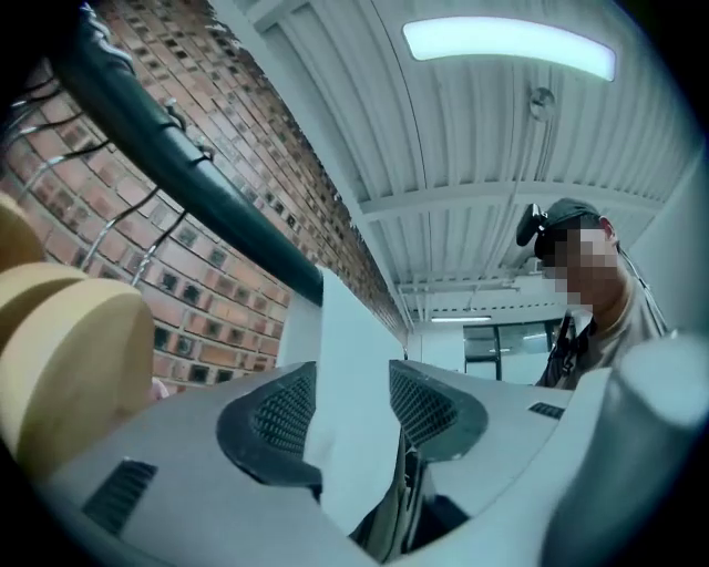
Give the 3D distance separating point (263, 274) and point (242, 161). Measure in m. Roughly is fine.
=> 0.40
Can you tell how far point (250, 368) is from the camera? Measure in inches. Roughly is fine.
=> 18
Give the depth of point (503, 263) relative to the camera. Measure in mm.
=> 1997
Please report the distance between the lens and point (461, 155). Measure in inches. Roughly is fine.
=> 40
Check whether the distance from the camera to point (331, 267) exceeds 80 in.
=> no
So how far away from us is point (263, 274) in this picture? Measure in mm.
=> 531
